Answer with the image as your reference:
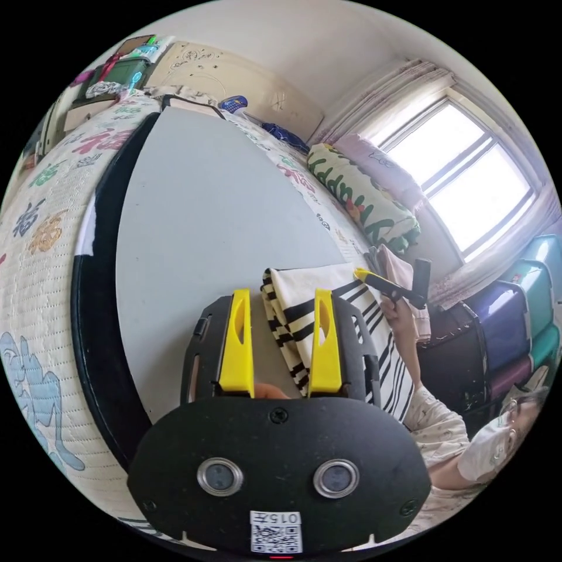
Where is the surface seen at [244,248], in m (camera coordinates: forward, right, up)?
(0.222, -0.055, 0.053)

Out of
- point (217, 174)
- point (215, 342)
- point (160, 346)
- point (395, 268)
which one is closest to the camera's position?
point (215, 342)

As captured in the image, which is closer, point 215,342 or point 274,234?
point 215,342

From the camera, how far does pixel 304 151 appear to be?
1.48 meters

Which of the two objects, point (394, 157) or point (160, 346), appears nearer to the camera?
point (160, 346)

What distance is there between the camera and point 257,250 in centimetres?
23.6

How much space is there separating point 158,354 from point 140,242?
11.9 centimetres

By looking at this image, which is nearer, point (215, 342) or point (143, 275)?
point (215, 342)

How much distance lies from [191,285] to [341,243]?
1.610ft

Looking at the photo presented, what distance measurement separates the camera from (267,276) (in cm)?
18.7

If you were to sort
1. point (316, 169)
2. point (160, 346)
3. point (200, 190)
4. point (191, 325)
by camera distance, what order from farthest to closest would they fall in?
1. point (316, 169)
2. point (200, 190)
3. point (191, 325)
4. point (160, 346)

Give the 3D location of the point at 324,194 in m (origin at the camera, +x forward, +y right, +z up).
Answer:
(0.830, 0.232, 0.524)

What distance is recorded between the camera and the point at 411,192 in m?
0.74

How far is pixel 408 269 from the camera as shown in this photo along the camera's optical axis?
0.71m

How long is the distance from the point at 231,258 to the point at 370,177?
116.2 cm

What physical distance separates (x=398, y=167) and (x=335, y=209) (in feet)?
2.12

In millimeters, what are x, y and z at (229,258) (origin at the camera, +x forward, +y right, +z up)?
(199, -68, 36)

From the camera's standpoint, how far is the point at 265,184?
377mm

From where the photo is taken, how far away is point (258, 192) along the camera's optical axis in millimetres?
330

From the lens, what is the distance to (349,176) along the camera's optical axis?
2.893 ft

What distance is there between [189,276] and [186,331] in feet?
0.19

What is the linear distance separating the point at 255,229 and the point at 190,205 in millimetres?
109

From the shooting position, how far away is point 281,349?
0.550 ft
